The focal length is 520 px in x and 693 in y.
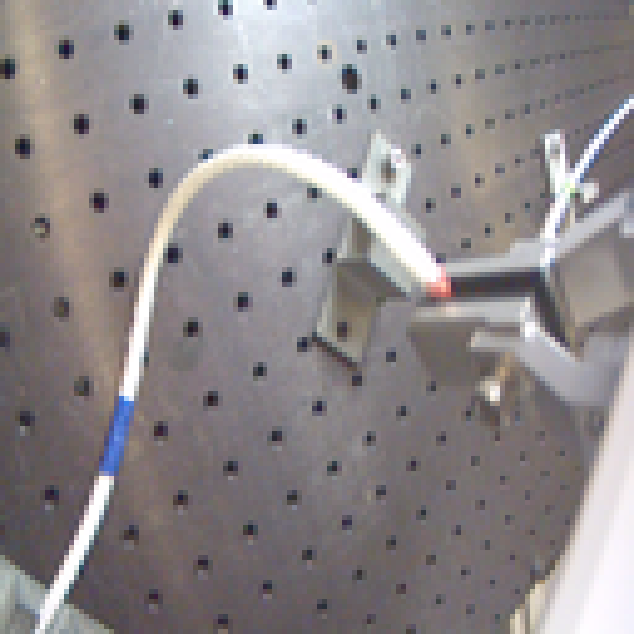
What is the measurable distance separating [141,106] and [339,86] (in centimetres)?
9.8

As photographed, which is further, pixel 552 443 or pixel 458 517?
pixel 552 443

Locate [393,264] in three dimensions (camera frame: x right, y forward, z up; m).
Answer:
(0.033, 0.236, 0.019)

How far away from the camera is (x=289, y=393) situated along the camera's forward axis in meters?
0.238

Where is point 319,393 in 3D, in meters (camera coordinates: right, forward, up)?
(-0.001, 0.247, -0.026)

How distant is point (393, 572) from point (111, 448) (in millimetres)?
165

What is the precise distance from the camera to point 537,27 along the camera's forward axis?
363 mm

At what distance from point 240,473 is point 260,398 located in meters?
0.026

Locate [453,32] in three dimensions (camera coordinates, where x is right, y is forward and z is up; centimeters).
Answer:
(8.3, 30.4, 13.7)

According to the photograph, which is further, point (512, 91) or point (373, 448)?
point (512, 91)

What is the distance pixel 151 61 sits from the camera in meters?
0.199

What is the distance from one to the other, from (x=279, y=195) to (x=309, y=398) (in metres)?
0.072

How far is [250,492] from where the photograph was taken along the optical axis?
226mm

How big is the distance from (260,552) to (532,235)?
0.251 m

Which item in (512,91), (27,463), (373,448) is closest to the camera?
(27,463)

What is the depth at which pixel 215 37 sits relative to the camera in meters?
0.215

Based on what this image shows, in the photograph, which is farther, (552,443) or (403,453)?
(552,443)

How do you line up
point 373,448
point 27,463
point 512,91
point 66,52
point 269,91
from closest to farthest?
point 27,463 < point 66,52 < point 269,91 < point 373,448 < point 512,91

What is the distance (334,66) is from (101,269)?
13.7cm

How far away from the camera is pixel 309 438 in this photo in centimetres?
24.4

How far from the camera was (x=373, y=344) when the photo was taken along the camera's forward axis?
0.266 m

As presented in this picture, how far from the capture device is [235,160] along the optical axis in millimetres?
165

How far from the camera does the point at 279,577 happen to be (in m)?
0.235
